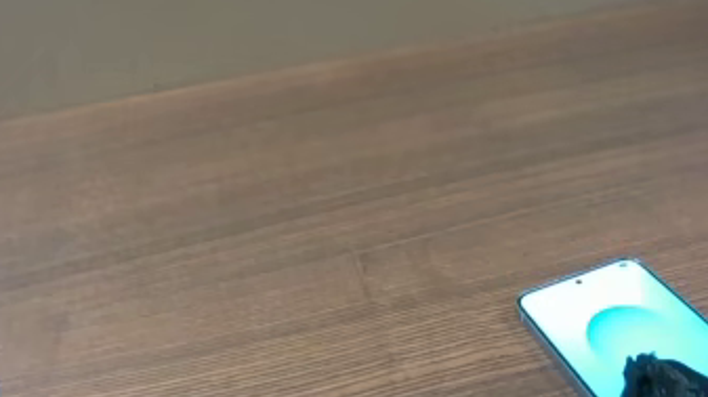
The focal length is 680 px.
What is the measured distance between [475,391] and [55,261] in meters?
0.265

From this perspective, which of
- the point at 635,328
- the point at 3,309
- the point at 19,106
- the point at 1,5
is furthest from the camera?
the point at 19,106

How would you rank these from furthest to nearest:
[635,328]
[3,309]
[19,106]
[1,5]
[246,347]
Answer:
[19,106], [1,5], [3,309], [246,347], [635,328]

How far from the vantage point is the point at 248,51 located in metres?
0.597

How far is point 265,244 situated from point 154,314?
0.252ft

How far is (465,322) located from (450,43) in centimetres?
34.6

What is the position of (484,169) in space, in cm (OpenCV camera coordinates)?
(8.5, -2.0, 45.2)

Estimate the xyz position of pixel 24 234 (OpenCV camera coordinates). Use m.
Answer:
(-0.219, 0.024, 0.444)

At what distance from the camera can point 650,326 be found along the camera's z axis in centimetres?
32.0

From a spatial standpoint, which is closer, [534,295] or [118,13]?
[534,295]

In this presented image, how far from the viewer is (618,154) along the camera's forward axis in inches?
17.72

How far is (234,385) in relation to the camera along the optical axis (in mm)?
324

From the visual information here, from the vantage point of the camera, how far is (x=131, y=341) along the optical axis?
35.4cm

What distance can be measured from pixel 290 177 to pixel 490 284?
16.5 centimetres

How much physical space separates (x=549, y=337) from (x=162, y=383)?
0.183m

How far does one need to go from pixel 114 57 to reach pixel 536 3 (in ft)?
1.270

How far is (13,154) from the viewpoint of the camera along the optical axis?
536 mm

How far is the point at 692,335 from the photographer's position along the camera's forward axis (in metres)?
0.314

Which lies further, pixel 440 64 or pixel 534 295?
pixel 440 64

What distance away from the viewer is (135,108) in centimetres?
58.2

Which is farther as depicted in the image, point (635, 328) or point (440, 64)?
point (440, 64)

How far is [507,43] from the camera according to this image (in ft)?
1.997

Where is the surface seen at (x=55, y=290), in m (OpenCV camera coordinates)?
(-0.173, 0.053, 0.392)
